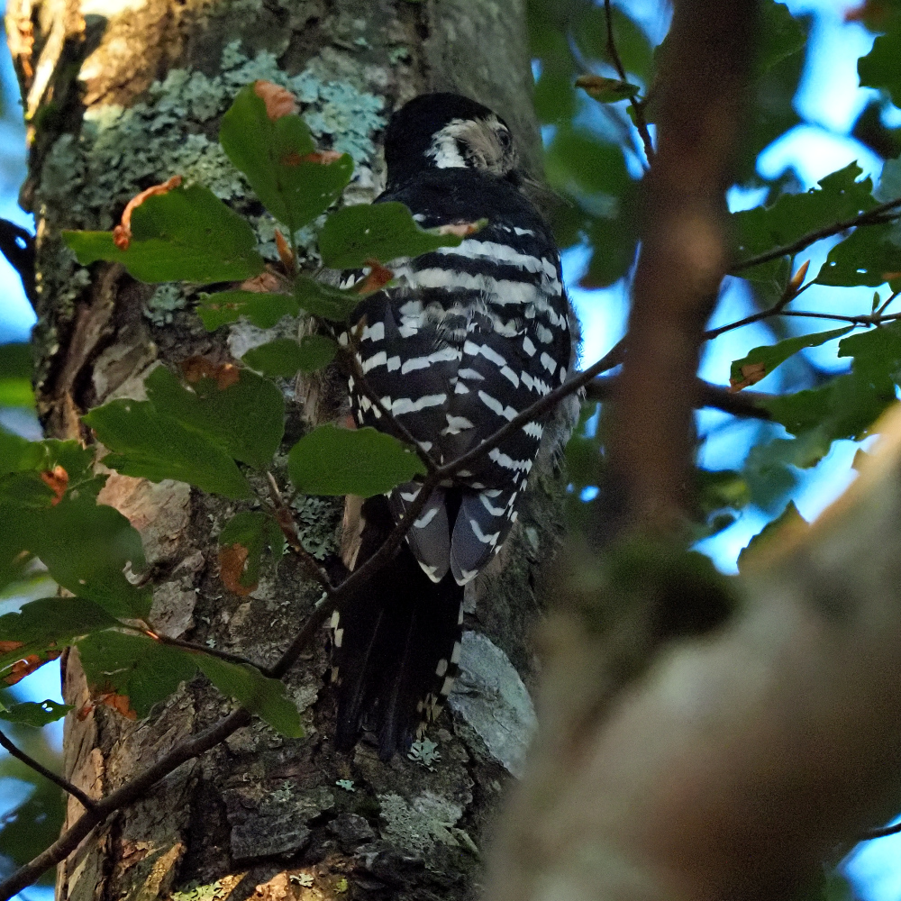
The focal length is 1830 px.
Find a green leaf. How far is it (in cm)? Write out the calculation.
Pixel: (174, 668)
Endpoints: (78, 653), (295, 705)
Apparent span = √((295 - 78)² + (705 - 653)²) = 223 px
Real span ≈ 4.6 cm
Distance = focal length × real span / apparent span = 1830 × 4.6 / 223 = 37.7 cm
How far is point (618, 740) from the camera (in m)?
0.262
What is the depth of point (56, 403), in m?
0.539
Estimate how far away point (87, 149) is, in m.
0.560
